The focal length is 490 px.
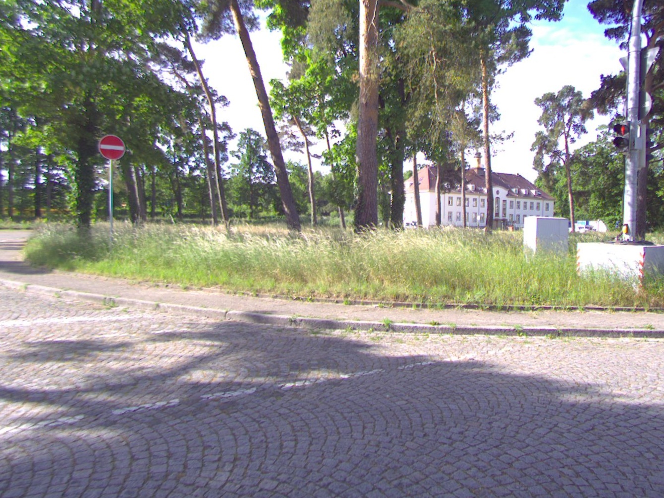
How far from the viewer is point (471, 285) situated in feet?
30.1

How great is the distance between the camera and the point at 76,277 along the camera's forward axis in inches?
471

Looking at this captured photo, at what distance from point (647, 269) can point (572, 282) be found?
1.29 meters

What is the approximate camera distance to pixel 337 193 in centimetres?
2257

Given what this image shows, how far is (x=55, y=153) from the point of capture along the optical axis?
18.9m

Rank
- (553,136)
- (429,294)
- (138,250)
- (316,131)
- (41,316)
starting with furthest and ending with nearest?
(553,136)
(316,131)
(138,250)
(429,294)
(41,316)

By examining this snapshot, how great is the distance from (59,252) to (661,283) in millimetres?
14819

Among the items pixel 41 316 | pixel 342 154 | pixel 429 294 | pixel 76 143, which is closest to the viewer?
pixel 41 316

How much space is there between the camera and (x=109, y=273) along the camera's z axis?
11630 mm

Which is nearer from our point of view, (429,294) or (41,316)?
(41,316)

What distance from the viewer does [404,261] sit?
31.3 feet

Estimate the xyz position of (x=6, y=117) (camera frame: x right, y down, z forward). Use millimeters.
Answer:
(-49745, -19441, 77756)

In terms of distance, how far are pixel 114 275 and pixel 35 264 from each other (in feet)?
13.5

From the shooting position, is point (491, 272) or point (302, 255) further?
point (302, 255)

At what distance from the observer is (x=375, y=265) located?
9.51 metres

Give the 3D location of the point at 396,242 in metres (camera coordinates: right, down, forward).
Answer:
(1.45, -0.14, 10.91)

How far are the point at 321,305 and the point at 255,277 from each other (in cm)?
187

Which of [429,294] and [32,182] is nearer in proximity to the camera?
[429,294]

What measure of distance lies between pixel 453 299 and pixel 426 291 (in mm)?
505

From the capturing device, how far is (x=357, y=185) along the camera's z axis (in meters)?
13.9

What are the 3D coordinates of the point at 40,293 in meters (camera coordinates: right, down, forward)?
(-5.82, 0.85, 10.28)

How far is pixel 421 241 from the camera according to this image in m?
10.2

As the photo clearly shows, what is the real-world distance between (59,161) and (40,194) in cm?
7147
